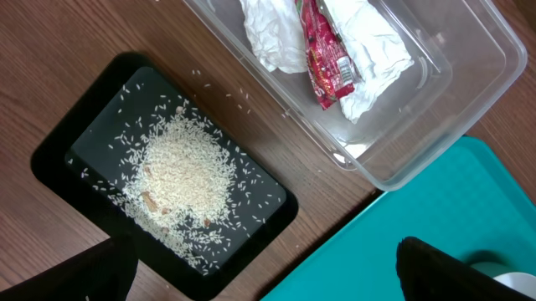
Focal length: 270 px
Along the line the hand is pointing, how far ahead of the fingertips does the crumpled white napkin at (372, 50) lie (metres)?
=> 0.266 m.
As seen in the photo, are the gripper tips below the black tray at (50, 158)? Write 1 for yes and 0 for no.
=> 1.
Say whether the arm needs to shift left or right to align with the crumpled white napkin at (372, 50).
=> Right.
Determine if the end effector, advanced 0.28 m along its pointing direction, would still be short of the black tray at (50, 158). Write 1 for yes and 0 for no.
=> 0
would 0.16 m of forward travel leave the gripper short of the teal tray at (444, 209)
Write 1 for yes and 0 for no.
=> 1
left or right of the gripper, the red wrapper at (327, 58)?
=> Right.
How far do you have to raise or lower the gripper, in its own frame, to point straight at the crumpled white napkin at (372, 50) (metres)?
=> 0.039 m up.
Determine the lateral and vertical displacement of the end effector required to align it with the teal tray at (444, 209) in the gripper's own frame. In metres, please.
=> 0.248 m to the right, 0.170 m down.
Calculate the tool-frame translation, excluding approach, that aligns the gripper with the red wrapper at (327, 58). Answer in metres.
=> 0.067 m to the right, 0.030 m up.
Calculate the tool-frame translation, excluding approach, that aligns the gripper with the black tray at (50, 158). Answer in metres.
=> 0.262 m to the left, 0.078 m down.
